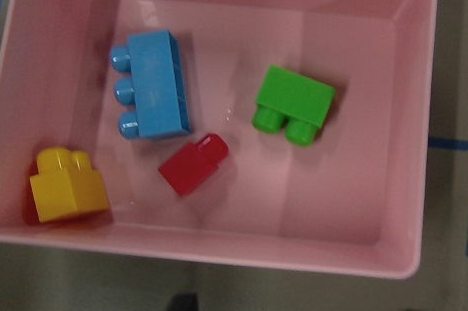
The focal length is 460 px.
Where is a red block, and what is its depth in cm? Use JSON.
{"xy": [193, 163], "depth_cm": 40.3}
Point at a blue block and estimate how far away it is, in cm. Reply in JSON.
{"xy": [155, 89], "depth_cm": 41.0}
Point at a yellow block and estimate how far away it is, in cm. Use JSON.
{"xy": [68, 189], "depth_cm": 37.2}
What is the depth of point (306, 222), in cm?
43.0
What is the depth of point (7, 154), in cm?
35.9
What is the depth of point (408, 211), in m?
0.350
